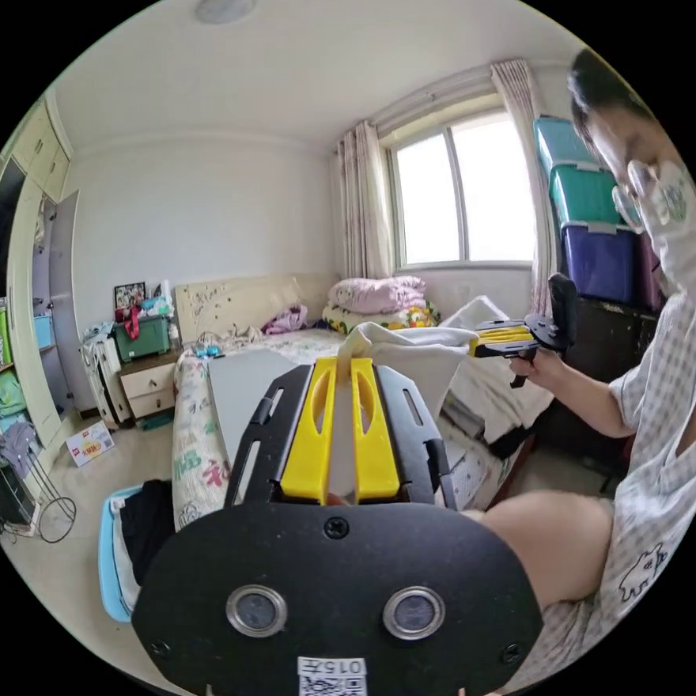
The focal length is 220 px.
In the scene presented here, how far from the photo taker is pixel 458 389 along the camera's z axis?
1.904ft

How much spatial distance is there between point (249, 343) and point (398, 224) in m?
1.982

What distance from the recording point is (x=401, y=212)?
216.0cm

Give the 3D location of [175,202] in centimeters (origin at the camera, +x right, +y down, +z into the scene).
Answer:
(-173.5, -150.3, 154.8)

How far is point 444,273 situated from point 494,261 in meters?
0.467

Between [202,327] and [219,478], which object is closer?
[219,478]

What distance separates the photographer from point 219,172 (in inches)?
67.99

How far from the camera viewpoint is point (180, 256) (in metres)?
1.723

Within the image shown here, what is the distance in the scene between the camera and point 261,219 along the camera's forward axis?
7.082 feet

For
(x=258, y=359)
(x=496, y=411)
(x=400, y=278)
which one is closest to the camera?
(x=496, y=411)

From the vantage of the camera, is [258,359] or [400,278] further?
[400,278]

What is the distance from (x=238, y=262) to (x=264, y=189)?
94.6 centimetres

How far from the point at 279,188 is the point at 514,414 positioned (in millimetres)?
2975

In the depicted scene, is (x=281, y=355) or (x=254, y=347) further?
(x=254, y=347)

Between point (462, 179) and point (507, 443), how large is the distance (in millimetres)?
2221

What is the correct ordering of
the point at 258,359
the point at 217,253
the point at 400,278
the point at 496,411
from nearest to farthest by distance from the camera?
the point at 496,411 → the point at 258,359 → the point at 400,278 → the point at 217,253

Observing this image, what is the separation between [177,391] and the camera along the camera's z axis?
51.17 inches

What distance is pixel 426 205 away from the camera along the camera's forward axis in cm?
194.7

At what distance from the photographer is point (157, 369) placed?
4.290 feet

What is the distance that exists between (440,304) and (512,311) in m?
0.649

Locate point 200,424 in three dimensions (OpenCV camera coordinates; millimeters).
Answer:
(-518, 267, 650)

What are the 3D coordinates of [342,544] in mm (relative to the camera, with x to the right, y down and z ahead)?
(-1, 46, 40)

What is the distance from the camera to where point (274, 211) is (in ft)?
7.301
